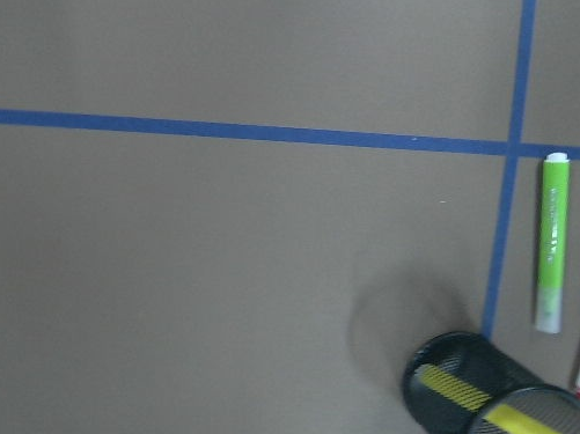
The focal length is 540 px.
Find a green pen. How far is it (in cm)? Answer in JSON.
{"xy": [555, 199], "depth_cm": 38.7}
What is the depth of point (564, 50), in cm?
38.5
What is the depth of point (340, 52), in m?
0.373
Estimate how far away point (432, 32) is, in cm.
37.6
